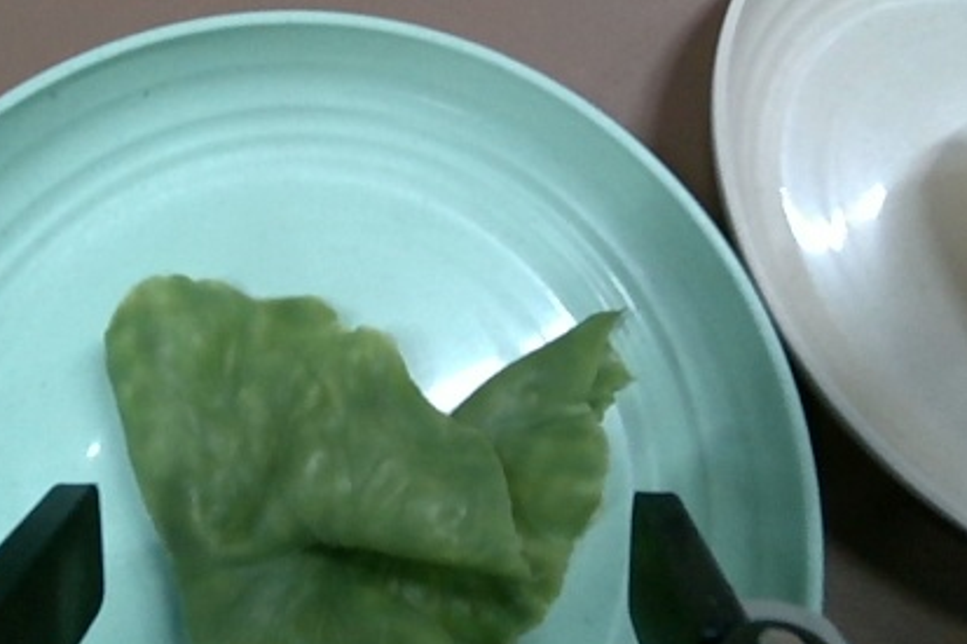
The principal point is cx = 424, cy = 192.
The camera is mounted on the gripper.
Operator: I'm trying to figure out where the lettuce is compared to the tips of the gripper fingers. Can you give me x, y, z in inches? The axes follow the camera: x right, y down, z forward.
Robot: [0.0, 0.0, 0.0]
